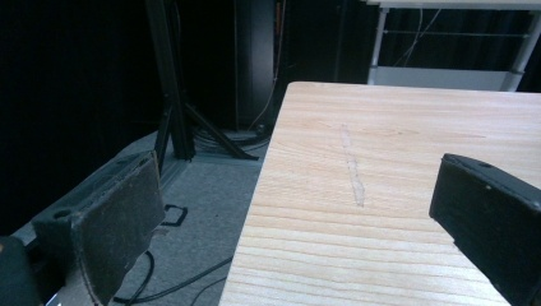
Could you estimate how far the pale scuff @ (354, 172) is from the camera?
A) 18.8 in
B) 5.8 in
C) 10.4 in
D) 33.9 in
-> C)
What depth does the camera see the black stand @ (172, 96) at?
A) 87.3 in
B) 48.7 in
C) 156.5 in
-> B)
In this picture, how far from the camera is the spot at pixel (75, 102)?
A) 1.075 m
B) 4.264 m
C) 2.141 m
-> A)
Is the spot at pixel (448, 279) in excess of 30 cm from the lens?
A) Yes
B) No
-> B)
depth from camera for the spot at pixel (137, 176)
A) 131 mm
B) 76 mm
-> B)
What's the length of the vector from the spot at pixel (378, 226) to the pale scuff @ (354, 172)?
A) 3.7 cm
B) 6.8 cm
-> B)
